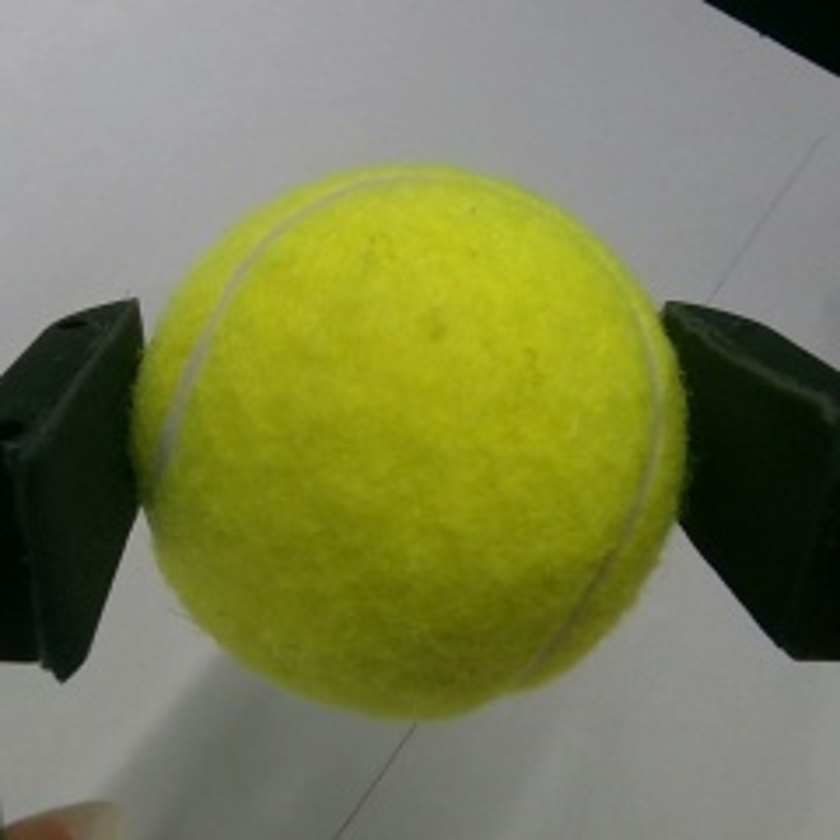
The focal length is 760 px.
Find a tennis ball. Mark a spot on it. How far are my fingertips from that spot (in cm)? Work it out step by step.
Where the fingertips would meet: at (383, 387), depth ≈ 10.8 cm
Tennis ball: at (407, 411), depth ≈ 7.1 cm
Ahead = object depth - fingertip depth = 7.1 - 10.8 = -3.7 cm
Right of the fingertips ≈ 0.1 cm
Down from the fingertips ≈ 0.4 cm
Straight-line distance = sqrt(ahead^2 + right^2 + down^2) = sqrt((-3.7)^2 + 0.1^2 + 0.4^2) = 3.7 cm
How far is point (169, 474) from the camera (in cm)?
8.2
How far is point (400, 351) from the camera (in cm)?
7.1
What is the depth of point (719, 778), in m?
0.174
